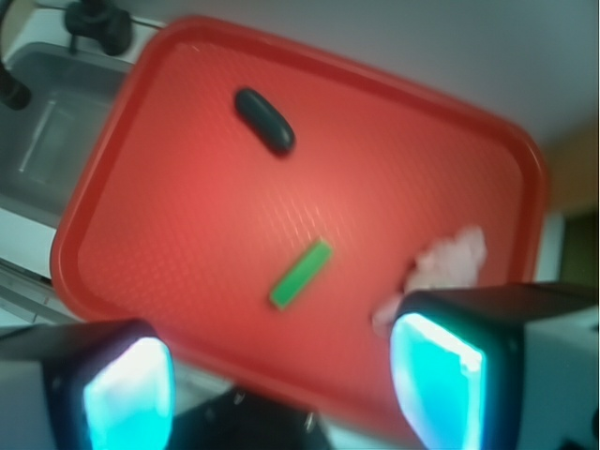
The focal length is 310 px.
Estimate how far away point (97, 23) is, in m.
0.266
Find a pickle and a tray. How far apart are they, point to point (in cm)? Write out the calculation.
Pickle: at (264, 120), depth ≈ 27.1 cm
Tray: at (179, 234), depth ≈ 27.1 cm
Difference across the image ≈ 12.6 cm
Depth difference = 27.1 - 27.1 = 0.0 cm
Distance = sqrt(difference across the image^2 + depth difference^2) = sqrt(12.6^2 + 0.0^2) = 12.6 cm
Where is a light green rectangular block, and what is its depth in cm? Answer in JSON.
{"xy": [302, 274], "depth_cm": 24.9}
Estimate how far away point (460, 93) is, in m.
0.295
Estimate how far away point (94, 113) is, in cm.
29.3
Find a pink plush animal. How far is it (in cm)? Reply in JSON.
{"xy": [449, 262], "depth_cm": 25.4}
